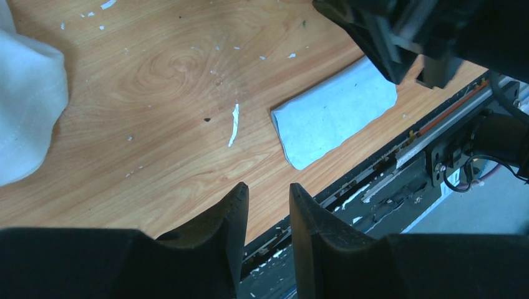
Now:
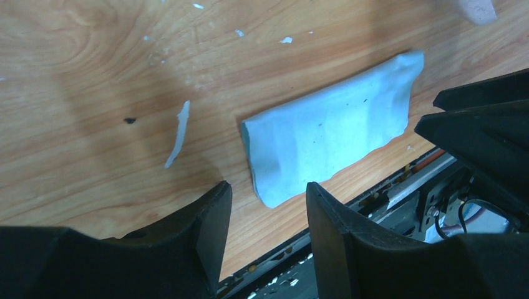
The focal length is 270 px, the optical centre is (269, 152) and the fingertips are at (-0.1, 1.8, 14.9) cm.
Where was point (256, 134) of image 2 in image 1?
[282, 119]
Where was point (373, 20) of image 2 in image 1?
[350, 29]
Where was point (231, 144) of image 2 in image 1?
[267, 127]
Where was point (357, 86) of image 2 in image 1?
[347, 76]
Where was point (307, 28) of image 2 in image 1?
[304, 45]
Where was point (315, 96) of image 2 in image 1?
[318, 87]
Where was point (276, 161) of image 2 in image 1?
[298, 136]
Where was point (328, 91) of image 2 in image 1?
[326, 83]
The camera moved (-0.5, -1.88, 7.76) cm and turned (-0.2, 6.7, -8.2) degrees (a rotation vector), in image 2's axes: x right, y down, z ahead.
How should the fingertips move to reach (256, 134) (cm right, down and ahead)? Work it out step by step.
Same point in image 1: (282, 119)
Lens distortion: small
With the camera's turn undone = (282, 119) rotated by (0.2, -6.7, 8.2) degrees = (255, 118)
Disparity in y = 118 − 134 = -16 px
Pixels from centre = 118 − 152 = -34 px
Depth = (focal length × move down − pixels from centre × move ahead) / disparity = (270 × (-1.88) − (-34) × 7.76) / (-16) = (-507.6 − (-263.84)) / (-16) = -243.76 / (-16) = 15.2 cm
Right of the camera = (x − centre x) × depth / focal length = (256 − 269) × 15.2 / 270 = -0.7 cm
Down from the camera = (y − centre y) × depth / focal length = (134 − 152) × 15.2 / 270 = -1.0 cm
Offset = (right, down, depth) − fingertips = (-0.7, -1.0, 15.2) − (-0.1, 1.8, 14.9) = (-0.6, -2.8, 0.3) cm
Is that point where the fingertips would close? no
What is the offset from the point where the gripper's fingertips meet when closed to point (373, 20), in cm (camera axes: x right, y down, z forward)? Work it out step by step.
Same point in image 1: (350, 29)
Lens distortion: small
With the camera's turn undone = (350, 29) rotated by (0.2, -6.7, 8.2) degrees = (333, 42)
Disparity in x = 333 − 373 = -40 px
Pixels from centre = 333 − 269 = 64 px
Depth = (focal length × move right − pixels from centre × move ahead) / disparity = (270 × (-0.5) − 64 × 7.76) / (-40) = (-135 − 496.64) / (-40) = -631.64 / (-40) = 15.8 cm
Right of the camera = (x − centre x) × depth / focal length = (373 − 269) × 15.8 / 270 = 6.1 cm
Down from the camera = (y − centre y) × depth / focal length = (20 − 152) × 15.8 / 270 = -7.7 cm
Offset = (right, down, depth) − fingertips = (6.1, -7.7, 15.8) − (-0.1, 1.8, 14.9) = (6.2, -9.5, 0.9) cm
Is that point where the fingertips would close? no
